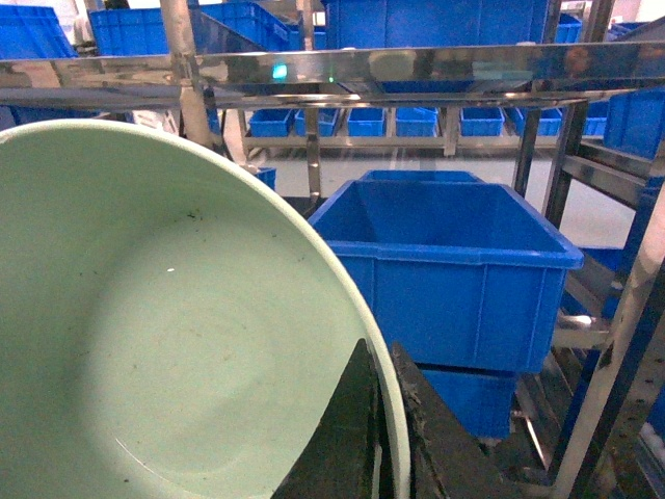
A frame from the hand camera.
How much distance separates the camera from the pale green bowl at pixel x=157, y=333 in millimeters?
120 mm.

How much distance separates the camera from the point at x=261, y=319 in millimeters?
111 mm.

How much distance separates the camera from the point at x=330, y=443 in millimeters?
66 mm.

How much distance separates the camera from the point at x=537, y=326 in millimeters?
518 mm.

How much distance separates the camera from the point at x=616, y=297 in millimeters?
655 mm.

